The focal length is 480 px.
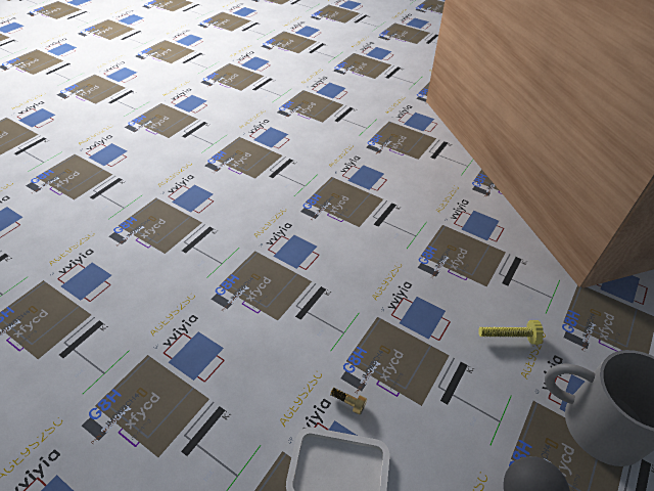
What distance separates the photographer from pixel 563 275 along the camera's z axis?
0.65 m

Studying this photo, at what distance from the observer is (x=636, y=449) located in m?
0.45

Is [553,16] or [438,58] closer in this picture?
[553,16]

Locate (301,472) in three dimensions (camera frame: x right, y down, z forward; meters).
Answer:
(-0.025, 0.223, 0.471)

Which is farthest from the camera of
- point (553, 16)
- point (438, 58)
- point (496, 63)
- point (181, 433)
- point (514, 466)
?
point (438, 58)

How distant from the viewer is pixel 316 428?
1.617 feet

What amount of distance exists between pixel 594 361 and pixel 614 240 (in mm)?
144

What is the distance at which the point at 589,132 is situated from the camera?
1.854ft

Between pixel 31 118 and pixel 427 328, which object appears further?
pixel 31 118

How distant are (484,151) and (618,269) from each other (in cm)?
27.2

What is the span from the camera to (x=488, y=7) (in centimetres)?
69.6

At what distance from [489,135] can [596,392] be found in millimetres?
437

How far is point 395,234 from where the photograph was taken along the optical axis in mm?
696

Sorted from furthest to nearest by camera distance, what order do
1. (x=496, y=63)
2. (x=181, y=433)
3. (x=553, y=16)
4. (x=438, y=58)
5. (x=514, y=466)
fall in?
(x=438, y=58)
(x=496, y=63)
(x=553, y=16)
(x=181, y=433)
(x=514, y=466)

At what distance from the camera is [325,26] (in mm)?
1173

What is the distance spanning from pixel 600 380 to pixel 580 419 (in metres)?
0.06

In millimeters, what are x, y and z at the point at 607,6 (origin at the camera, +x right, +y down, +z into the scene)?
(297, -253, 506)

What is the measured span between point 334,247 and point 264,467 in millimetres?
307

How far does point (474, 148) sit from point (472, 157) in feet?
0.05

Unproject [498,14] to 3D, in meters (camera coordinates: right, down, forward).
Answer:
(0.243, -0.328, 0.680)

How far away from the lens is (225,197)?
2.442 ft

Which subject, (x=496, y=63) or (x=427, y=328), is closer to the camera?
(x=427, y=328)

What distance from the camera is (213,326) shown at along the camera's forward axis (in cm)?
58.6
